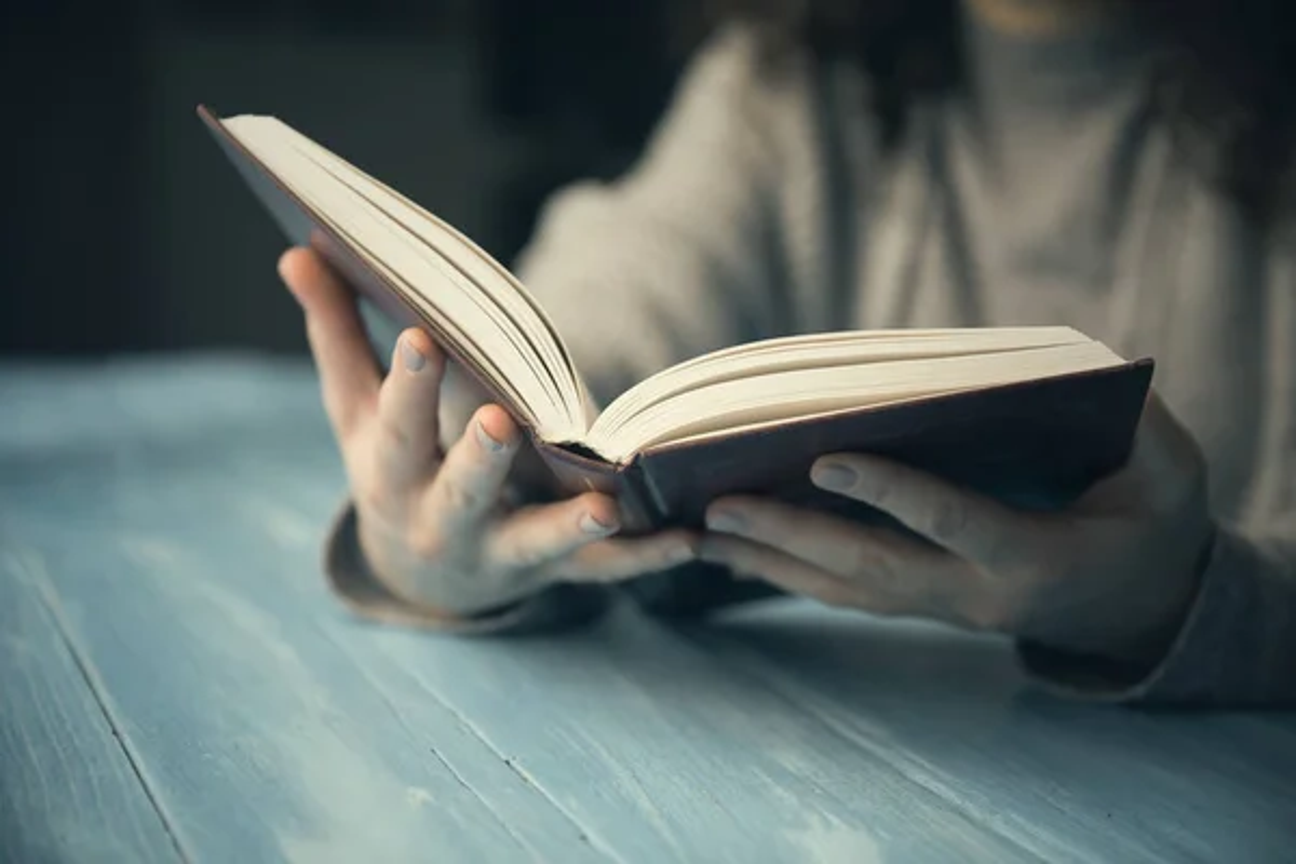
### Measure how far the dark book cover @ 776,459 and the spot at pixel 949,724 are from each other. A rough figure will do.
roughly 11 cm

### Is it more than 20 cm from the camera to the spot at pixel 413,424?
yes

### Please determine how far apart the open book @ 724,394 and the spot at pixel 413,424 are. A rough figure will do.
roughly 10 cm

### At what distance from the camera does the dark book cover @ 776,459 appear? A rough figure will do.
roughly 50 cm

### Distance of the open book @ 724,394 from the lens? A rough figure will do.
roughly 49 cm

